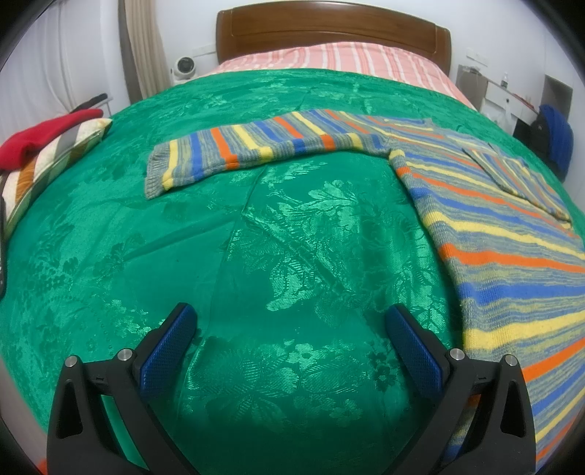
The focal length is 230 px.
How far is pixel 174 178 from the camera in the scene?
14.8cm

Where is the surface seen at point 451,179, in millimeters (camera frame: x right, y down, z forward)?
(137, -52, 150)

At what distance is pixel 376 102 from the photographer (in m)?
0.348

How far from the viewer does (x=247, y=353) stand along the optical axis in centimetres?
7.4

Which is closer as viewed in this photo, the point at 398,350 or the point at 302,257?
the point at 398,350

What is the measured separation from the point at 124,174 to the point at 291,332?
8.13 inches

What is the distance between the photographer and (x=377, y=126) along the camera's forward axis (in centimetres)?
23.5

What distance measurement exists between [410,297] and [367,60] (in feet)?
4.479

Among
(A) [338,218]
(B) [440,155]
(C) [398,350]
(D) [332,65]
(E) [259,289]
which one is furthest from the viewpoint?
(D) [332,65]

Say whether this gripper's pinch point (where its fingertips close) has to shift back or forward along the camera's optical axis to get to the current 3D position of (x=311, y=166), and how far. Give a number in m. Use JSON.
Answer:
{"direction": "forward", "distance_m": 0.027}

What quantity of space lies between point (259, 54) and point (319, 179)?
1.572 m

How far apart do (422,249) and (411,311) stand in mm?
38

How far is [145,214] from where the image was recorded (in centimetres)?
12.4

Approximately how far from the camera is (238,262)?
10.0 centimetres

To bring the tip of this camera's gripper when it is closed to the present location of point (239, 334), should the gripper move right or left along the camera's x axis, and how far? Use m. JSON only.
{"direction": "left", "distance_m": 0.019}

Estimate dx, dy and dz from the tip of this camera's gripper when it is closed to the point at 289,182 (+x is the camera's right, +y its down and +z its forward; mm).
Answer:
(0, -72, 12)

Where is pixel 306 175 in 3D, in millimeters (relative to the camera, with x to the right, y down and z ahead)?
(11, -45, 149)

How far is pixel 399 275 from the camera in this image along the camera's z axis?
0.313 ft

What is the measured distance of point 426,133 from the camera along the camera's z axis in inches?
9.56

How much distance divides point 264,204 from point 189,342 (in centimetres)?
8.4

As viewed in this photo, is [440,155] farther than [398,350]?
Yes

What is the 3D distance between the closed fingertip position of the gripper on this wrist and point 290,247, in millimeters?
40

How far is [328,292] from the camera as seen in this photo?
91 mm

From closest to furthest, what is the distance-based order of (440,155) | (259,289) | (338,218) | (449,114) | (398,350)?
(398,350)
(259,289)
(338,218)
(440,155)
(449,114)

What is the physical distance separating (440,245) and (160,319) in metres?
0.135

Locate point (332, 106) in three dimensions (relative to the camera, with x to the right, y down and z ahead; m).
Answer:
(0.065, -0.203, 0.292)

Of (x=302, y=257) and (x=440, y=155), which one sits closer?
(x=302, y=257)
